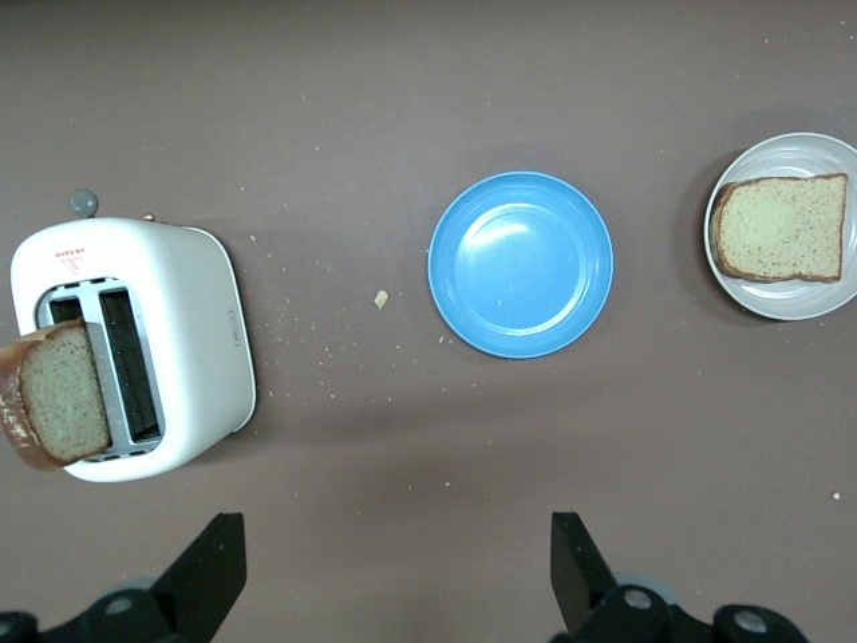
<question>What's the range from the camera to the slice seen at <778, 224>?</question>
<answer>It's 554 mm away.</answer>
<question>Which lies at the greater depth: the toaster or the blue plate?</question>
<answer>The blue plate, I'd say.</answer>
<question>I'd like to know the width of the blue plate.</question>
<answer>Around 198 mm across.</answer>
